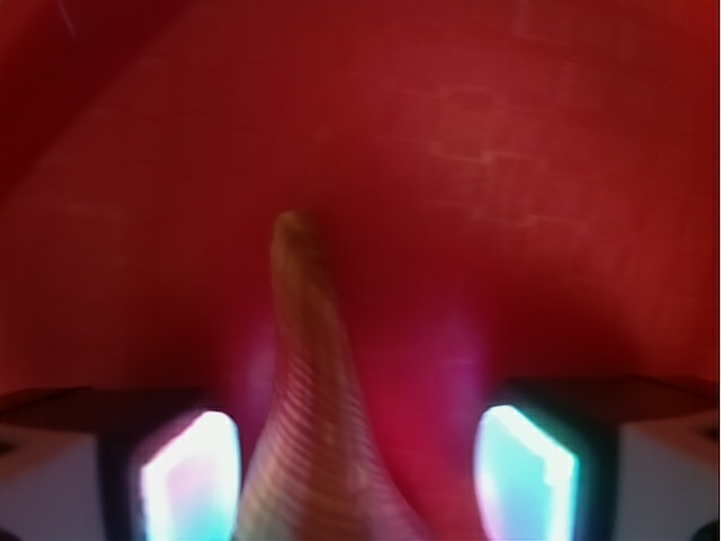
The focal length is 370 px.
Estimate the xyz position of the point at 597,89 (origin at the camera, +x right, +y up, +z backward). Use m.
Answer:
(0.055, 0.040, -0.075)

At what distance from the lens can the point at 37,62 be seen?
0.254 feet

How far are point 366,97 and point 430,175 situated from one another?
0.070ft

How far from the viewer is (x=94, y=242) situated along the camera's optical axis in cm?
8.3

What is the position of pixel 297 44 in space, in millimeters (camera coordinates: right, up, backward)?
(-9, 48, -76)

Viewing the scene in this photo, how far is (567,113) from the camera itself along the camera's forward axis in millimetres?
76

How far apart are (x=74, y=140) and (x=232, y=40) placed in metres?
0.042

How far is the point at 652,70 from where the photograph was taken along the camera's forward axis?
74 millimetres

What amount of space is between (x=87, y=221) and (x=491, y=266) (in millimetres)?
92

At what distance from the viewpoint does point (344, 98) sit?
3.04 inches

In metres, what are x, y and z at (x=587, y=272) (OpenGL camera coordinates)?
(0.055, 0.001, -0.081)

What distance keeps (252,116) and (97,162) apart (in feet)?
0.122

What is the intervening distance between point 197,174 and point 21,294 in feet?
0.178

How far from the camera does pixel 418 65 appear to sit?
76 millimetres

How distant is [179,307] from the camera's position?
0.084 metres

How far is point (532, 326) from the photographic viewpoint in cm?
8.2

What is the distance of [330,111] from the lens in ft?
0.255
